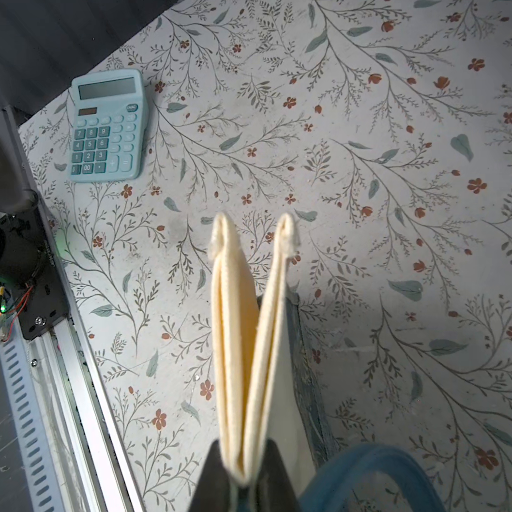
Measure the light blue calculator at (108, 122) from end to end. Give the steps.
True size ≈ 14.9 cm
Endpoints: (107, 181), (110, 71)
Apparent size = sqrt((110 - 107)^2 + (181 - 71)^2) = 110 px
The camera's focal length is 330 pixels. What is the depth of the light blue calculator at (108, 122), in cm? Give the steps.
Depth = focal length * true size / apparent size = 330 * 14.9 / 110 = 44.7 cm
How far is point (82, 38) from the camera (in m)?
0.56
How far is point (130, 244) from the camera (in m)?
0.44
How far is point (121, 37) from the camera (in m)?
0.59
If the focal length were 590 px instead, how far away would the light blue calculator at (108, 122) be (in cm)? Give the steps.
Depth = focal length * true size / apparent size = 590 * 14.9 / 110 = 79.9 cm
